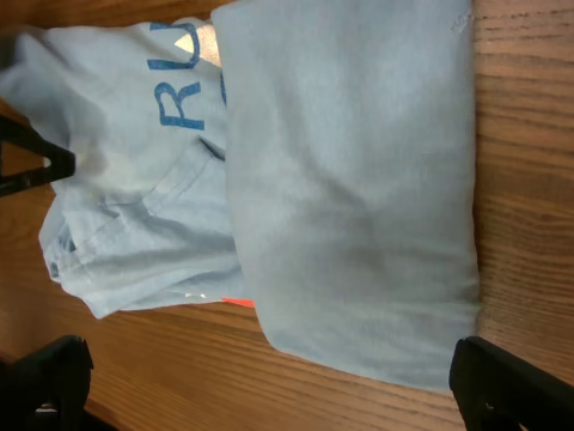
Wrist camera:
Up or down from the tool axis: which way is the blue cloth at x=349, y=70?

up

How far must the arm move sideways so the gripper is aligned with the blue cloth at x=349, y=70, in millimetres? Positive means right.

37

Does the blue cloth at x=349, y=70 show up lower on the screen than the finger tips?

no

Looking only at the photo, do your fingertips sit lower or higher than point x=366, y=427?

higher

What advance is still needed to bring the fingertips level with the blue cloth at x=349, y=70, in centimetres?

12.6

